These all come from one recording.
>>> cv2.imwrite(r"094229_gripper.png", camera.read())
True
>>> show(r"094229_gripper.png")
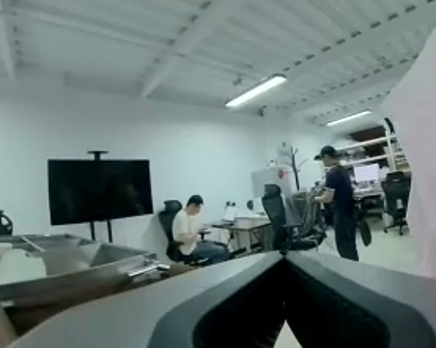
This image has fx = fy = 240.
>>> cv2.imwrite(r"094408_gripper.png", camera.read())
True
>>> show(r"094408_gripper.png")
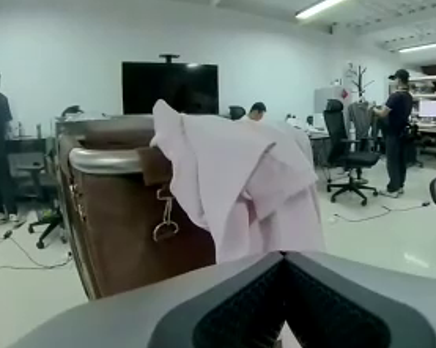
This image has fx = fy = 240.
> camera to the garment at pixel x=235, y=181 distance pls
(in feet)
0.7 feet
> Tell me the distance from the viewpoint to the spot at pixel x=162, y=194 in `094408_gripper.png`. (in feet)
0.9 feet
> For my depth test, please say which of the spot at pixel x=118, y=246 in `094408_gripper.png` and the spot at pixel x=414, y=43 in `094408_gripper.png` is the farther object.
The spot at pixel x=414, y=43 in `094408_gripper.png`
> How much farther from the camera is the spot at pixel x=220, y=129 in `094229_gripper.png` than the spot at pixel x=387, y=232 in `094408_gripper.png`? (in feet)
8.7 feet
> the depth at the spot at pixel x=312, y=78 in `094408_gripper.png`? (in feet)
13.3 feet
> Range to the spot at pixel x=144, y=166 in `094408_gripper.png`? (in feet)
0.8 feet
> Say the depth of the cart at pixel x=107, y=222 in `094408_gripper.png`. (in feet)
0.9 feet
